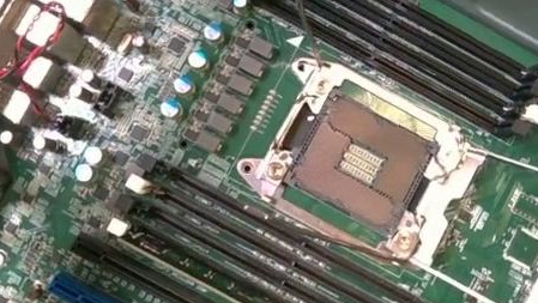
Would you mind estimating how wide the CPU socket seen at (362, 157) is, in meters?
0.087 meters
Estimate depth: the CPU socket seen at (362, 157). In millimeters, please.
232 millimeters
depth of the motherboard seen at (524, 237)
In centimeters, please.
23.3 centimeters
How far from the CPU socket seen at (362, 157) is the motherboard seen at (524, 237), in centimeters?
9.0 centimeters
